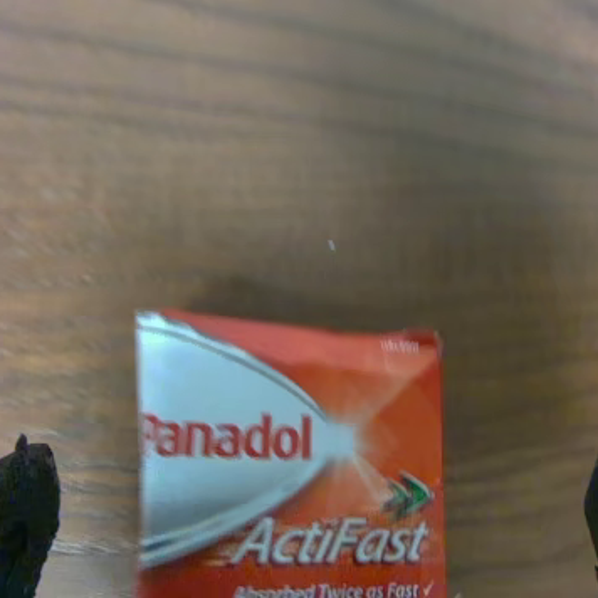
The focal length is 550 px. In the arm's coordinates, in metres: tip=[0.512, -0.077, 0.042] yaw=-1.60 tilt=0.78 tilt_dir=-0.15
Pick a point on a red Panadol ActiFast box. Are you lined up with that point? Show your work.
Red Panadol ActiFast box: at (289, 456)
Going straight down, the gripper lands at: (310, 492)
Offset right in the image ~ -0.004 m
Offset up in the image ~ 0.007 m
Image right, in the arm's axes = (cos(yaw), sin(yaw)) = (cos(-1.60), sin(-1.60)) = (-0.029, -1.000)
Image up, in the arm's axes = (-sin(yaw), cos(yaw)) = (1.000, -0.029)
Move = offset right * image right + offset up * image up = -0.004 * (-0.029, -1.000) + 0.007 * (1.000, -0.029) = (0.007, 0.004) m
Goal = tip + move = (0.512, -0.077) + (0.007, 0.004) = (0.519, -0.073) m
Distance to move = sqrt(0.007**2 + 0.004**2) = 0.008 m
Lined up (within 0.02 m)? 0.008 < 0.02, so yes
